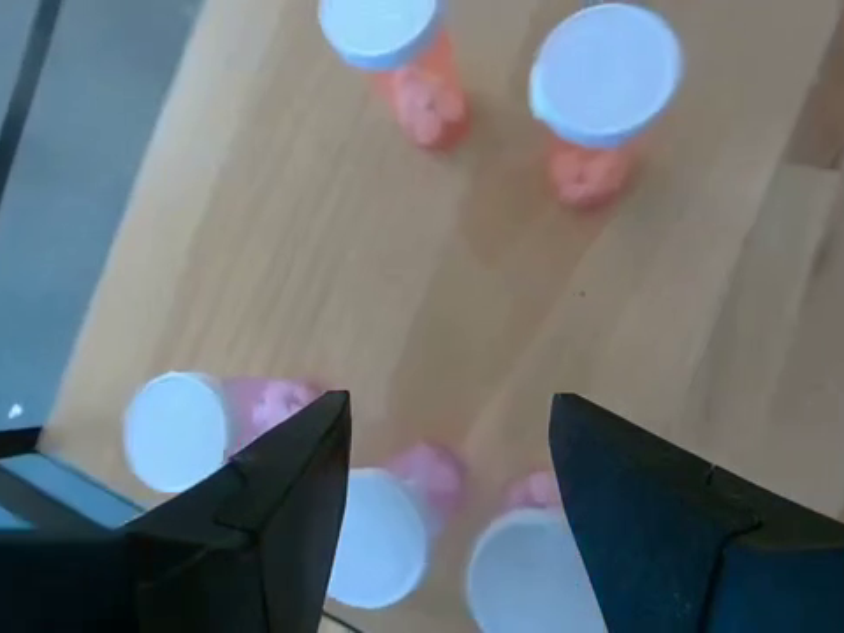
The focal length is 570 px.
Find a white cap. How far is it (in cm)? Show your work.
Location: (607, 69)
Opposite edges: (552, 33), (659, 114)
Span in pixels = sqrt((659 - 552)^2 + (114 - 33)^2) = 134 px
Real span: about 2.6 cm
Distance = focal length * real span / span in pixels = 570 * 2.6 / 134 = 11.1 cm
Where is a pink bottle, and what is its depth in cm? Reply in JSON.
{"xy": [389, 37], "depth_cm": 12.2}
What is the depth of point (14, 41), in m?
1.535
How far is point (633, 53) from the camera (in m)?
0.106
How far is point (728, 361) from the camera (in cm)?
29.0
